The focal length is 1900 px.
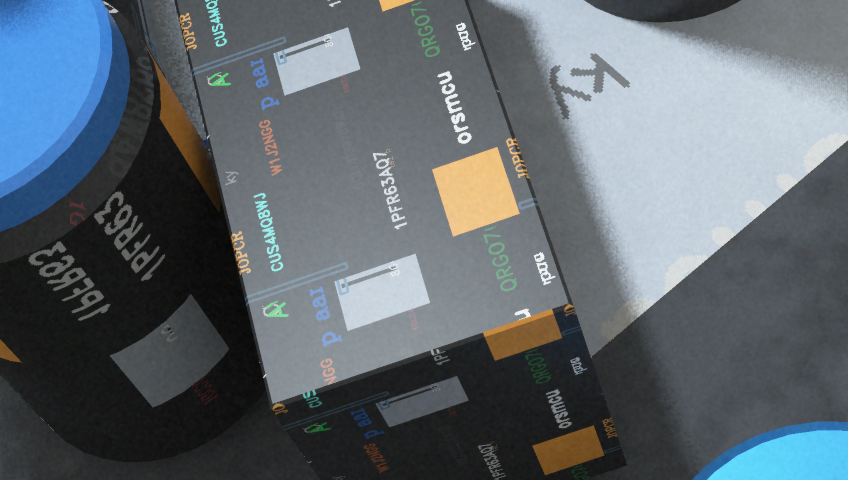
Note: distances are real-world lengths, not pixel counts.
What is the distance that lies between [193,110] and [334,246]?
15.7 centimetres

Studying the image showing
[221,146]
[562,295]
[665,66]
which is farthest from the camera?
[665,66]

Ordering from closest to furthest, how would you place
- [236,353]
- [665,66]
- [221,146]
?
[221,146] → [236,353] → [665,66]

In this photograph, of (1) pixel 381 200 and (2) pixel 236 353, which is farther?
(2) pixel 236 353

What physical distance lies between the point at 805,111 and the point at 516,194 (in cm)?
13.3

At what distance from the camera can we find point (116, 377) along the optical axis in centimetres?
46.8

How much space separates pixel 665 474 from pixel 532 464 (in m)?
0.037

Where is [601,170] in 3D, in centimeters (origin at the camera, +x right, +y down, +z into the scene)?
(5.0, -1.9, 53.1)

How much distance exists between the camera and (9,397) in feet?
1.764

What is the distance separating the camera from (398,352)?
413 millimetres

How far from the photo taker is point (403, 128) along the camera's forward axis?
44.1 cm

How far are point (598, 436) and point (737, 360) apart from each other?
0.164 ft

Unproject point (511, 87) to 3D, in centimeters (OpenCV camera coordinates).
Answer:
(2.5, -4.4, 55.1)

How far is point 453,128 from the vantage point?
43.8 centimetres

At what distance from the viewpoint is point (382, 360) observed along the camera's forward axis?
1.353 ft

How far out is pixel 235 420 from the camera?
20.05 inches

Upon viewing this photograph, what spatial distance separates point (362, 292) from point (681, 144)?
0.142m

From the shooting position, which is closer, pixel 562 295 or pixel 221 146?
pixel 562 295

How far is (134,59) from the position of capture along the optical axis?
0.432 metres

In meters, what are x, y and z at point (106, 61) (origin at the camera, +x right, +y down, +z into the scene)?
(-0.069, -0.039, 0.413)

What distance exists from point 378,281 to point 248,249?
0.033m

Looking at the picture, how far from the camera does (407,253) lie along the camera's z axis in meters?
0.424
